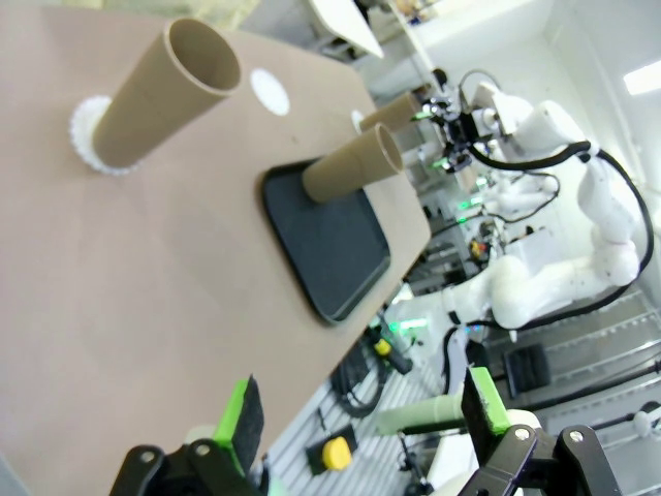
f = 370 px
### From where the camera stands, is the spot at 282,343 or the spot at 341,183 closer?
spot at 282,343

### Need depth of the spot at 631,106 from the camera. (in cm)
291.7

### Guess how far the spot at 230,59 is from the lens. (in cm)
30.3

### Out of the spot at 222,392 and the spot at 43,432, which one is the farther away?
spot at 222,392

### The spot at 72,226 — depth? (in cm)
28.9

